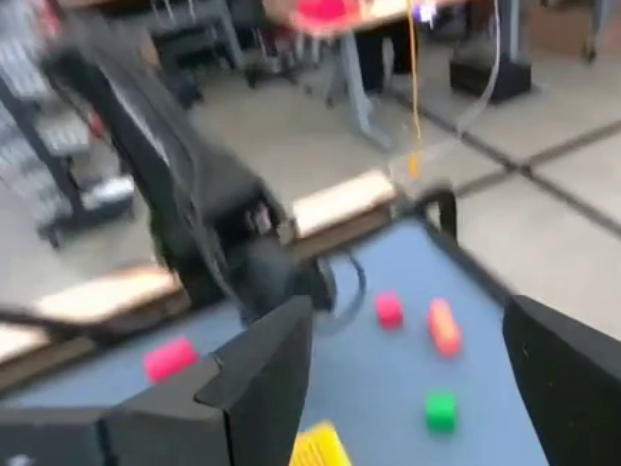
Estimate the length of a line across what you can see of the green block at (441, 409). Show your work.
Actual size ~ 3.9 cm
Edge pixels: (441, 394), (441, 431)
Size in pixels = 431 - 394 = 37 px
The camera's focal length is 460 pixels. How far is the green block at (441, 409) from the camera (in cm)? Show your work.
Distance = focal length * actual size / size in pixels = 460 * 3.9 / 37 = 48.5 cm
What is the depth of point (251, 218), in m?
0.435
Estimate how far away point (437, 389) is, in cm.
54.6
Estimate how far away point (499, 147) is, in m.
2.606
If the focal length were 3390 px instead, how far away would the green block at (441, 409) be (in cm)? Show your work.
Distance = focal length * actual size / size in pixels = 3390 * 3.9 / 37 = 357.3 cm
